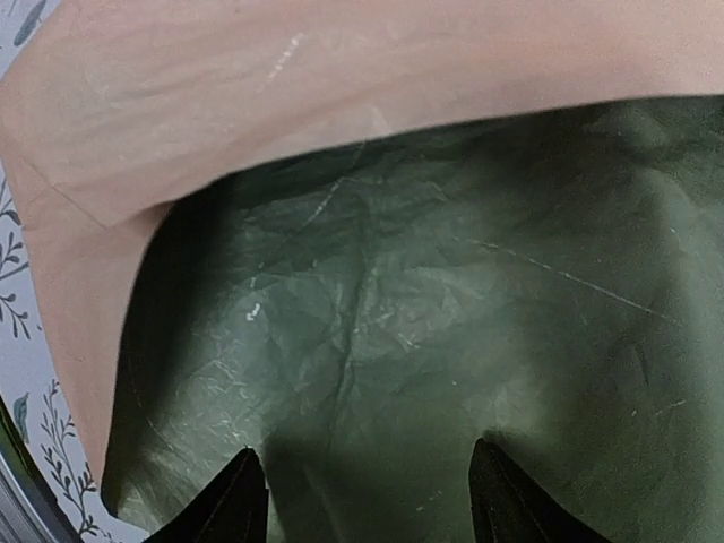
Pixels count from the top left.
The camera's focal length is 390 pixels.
Looking at this photo, what's the depth of the point at <172, 290>?
11.1 cm.
What depth would a depth sensor at the camera report for the point at <117, 155>?
10.8 cm.
From the camera's point of view, is the point at <365, 226> more than 20 cm away?
No.
What is the depth value of the point at <290, 112>?
10.8 cm.
The point at <286, 236> closer than 23 cm to the lens?
Yes.
Depth reading at the point at <414, 249>?
10.4 cm.
What's the as-the-crow-flies distance from the point at <365, 226> to the point at <117, 155>?
8.8 cm.
